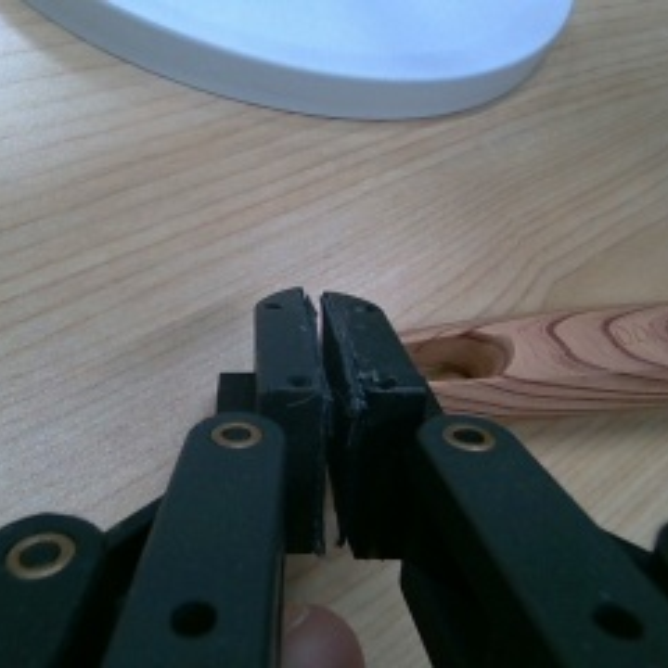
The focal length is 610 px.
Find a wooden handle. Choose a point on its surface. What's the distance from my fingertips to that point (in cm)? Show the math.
Where the fingertips would meet: pixel (307, 344), depth ≈ 11.2 cm
Wooden handle: pixel (566, 363), depth ≈ 10.7 cm
Forward = object depth − fingertip depth = 10.7 − 11.2 = -0.5 cm
Right of the fingertips ≈ 4.6 cm
Down from the fingertips ≈ 0.3 cm
Straight-line distance = √(forward² + right² + down²) = √((-0.5)² + 4.6² + 0.3²) = 4.6 cm
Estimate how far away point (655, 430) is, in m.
0.13
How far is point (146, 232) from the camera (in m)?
0.12
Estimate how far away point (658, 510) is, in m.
0.12
